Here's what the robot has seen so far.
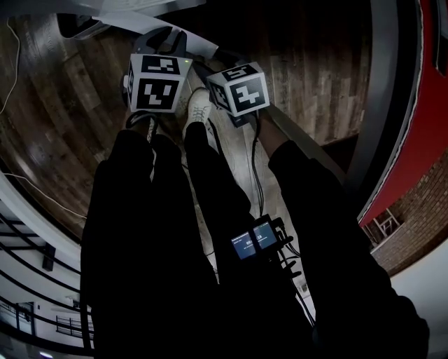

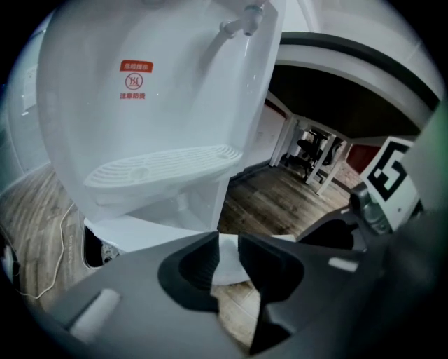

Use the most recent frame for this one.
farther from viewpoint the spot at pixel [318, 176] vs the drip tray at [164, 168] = the spot at pixel [318, 176]
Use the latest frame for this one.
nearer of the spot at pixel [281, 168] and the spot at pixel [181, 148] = the spot at pixel [181, 148]
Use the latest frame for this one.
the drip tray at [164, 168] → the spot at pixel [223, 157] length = 8.4 cm
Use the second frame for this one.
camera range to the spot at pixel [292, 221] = 63.6 cm
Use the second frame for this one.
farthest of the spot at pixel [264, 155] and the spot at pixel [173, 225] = the spot at pixel [264, 155]
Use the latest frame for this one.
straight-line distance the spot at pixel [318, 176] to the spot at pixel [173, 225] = 221.2 cm
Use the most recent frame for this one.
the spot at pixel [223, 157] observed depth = 15.5 cm
